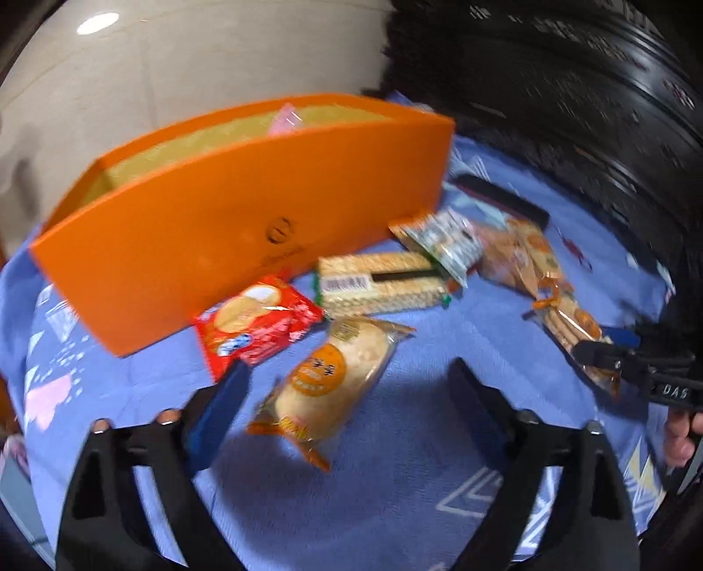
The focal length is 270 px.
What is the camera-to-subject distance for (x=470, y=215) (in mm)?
285

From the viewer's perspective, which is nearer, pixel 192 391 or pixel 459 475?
pixel 459 475

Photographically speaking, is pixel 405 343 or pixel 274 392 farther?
pixel 405 343

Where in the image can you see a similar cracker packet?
(329, 377)

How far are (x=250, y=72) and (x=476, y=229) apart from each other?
1.530ft

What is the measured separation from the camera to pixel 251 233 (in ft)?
0.54

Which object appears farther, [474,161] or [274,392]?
[474,161]

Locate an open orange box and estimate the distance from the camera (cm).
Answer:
(246,211), 15.0 cm

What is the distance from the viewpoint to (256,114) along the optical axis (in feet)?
0.93

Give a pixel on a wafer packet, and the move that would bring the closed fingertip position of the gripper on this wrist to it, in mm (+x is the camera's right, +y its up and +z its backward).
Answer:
(382, 283), offset (25, 39, -60)

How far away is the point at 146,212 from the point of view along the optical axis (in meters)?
0.11

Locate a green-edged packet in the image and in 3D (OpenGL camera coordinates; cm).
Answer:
(443, 243), at (7.7, 3.6, -20.4)

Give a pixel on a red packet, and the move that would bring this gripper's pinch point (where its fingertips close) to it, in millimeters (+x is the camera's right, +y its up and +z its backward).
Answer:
(259,323), offset (-53, 14, -27)

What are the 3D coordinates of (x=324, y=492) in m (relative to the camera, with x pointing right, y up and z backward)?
(-0.012, -0.107, -0.112)

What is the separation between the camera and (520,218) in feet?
0.99

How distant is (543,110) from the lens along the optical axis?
31.4 centimetres

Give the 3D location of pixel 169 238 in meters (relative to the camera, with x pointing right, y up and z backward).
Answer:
(-0.102, 0.029, -0.129)

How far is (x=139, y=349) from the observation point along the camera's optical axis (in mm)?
160

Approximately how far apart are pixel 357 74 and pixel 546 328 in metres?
0.60

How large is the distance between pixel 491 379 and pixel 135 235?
237mm

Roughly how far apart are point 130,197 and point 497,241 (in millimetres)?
265

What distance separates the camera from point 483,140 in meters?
0.43
